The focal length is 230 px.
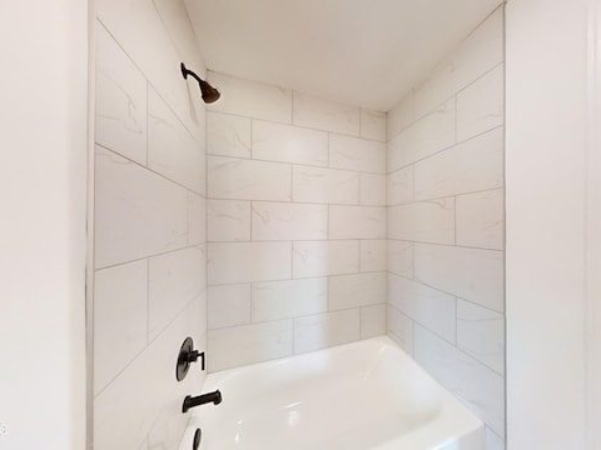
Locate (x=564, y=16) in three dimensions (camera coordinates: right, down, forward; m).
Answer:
(0.83, -0.65, 0.67)

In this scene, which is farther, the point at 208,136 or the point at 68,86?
the point at 208,136

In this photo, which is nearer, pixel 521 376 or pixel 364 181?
pixel 521 376

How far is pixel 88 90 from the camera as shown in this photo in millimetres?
434

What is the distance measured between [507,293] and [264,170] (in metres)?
1.33

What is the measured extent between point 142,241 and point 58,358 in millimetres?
320

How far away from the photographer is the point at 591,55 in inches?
24.0

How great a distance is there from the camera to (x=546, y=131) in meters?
0.71

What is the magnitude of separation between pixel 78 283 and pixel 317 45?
4.28 ft

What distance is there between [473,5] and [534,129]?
1.87 ft

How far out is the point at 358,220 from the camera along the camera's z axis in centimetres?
165

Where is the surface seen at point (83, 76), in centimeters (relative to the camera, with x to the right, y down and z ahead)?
(-36, -25, 42)

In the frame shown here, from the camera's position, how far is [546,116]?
0.71 metres

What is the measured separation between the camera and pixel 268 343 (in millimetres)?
1492

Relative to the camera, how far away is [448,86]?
1.12 metres

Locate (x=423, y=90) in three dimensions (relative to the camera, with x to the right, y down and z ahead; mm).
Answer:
(733, -784, 1312)

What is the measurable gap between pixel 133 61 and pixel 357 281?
155 cm

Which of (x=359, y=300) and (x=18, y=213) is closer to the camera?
(x=18, y=213)

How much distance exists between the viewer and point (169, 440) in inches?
34.0

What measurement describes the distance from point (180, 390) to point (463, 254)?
134cm

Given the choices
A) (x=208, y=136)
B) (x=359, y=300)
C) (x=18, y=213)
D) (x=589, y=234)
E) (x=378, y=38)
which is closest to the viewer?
(x=18, y=213)

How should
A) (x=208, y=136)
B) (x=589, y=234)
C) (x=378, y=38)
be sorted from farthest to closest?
1. (x=208, y=136)
2. (x=378, y=38)
3. (x=589, y=234)

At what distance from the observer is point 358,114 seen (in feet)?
5.42
